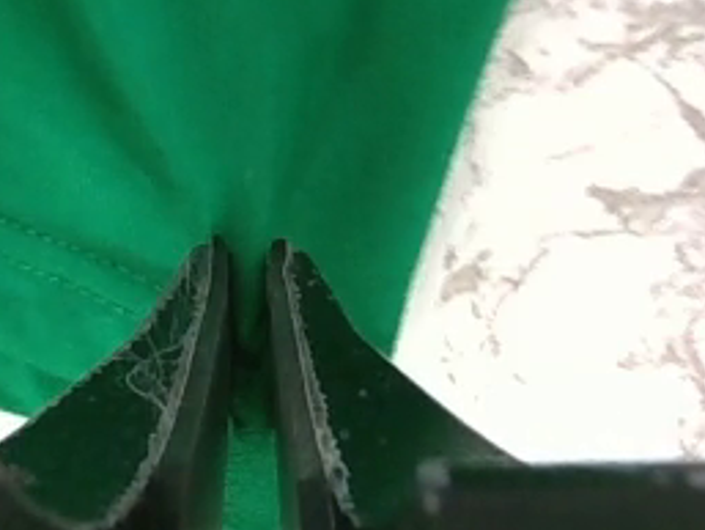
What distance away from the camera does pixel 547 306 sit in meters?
0.19

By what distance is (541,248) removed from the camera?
18.4 cm

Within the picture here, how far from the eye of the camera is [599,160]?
177mm

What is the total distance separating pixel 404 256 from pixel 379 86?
0.03 meters

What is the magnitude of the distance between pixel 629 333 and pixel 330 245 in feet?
0.20

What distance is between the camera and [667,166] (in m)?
0.18

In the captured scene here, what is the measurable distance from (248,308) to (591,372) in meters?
0.07

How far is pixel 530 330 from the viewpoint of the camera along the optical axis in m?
0.19

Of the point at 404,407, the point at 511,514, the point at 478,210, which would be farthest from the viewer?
the point at 478,210

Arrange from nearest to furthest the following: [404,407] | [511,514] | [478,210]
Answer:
[511,514], [404,407], [478,210]

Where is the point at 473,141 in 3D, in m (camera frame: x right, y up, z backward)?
(0.019, 0.020, -0.173)

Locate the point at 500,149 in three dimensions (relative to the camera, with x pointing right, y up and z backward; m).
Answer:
(0.024, 0.019, -0.175)

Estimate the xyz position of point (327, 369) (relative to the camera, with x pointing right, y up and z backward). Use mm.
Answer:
(-2, -9, -100)

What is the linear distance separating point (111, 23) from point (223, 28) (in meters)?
0.02

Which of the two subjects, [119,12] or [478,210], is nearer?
[119,12]

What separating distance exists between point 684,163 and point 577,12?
0.03m

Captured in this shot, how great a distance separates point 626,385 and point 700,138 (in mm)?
48

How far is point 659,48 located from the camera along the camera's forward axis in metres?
0.17

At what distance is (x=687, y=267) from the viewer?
0.616 feet

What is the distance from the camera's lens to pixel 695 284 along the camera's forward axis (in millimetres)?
189

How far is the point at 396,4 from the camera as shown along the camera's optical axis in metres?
0.15

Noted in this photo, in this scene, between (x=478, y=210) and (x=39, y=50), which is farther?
(x=478, y=210)

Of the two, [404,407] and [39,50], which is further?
[39,50]
